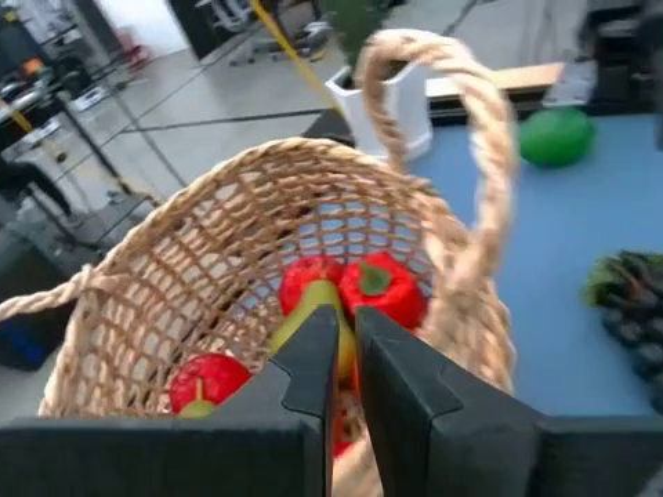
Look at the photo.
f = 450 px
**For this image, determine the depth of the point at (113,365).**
35 centimeters

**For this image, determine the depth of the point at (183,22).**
527 centimeters

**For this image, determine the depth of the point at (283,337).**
39 centimeters

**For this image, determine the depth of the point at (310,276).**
44 centimeters

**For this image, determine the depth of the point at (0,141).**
237 centimeters

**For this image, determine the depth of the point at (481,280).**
14 centimeters

